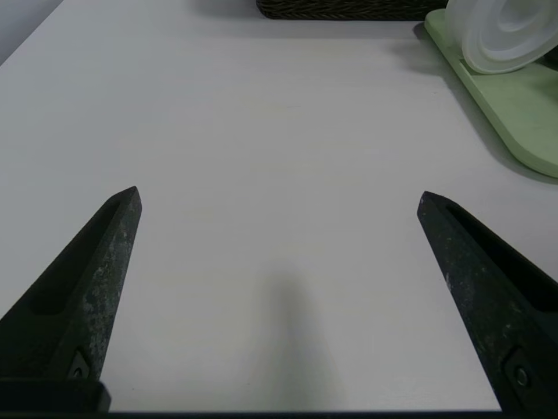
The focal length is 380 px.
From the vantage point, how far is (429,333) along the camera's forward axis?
180 millimetres

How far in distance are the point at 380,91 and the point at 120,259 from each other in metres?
0.282

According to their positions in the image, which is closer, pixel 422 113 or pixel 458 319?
pixel 458 319

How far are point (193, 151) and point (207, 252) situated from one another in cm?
9.0

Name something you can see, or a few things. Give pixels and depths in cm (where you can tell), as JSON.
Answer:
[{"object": "white round plastic spool", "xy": [511, 29], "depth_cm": 33.0}, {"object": "pale green plastic tray", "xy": [522, 121], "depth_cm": 29.8}, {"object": "bare white tabletop", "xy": [238, 134], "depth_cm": 27.7}, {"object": "dark brown woven basket", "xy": [343, 9]}]

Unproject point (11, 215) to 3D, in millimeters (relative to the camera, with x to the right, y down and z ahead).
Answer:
(-163, 4, 214)

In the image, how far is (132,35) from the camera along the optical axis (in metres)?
0.390

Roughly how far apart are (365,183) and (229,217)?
0.301 feet

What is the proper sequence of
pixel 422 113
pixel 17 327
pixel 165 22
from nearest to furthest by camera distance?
pixel 17 327 → pixel 422 113 → pixel 165 22

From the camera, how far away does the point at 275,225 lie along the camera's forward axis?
0.219 meters

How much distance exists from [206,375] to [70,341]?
0.103 m

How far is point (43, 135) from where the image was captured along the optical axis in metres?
0.268

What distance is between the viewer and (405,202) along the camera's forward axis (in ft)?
0.779

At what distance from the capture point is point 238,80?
33.2 centimetres

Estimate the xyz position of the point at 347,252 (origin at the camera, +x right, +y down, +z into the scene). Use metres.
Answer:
(0.037, 0.023, 0.210)

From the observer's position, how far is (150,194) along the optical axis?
0.758ft

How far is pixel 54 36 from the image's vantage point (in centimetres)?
38.3

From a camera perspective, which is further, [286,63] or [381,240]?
[286,63]
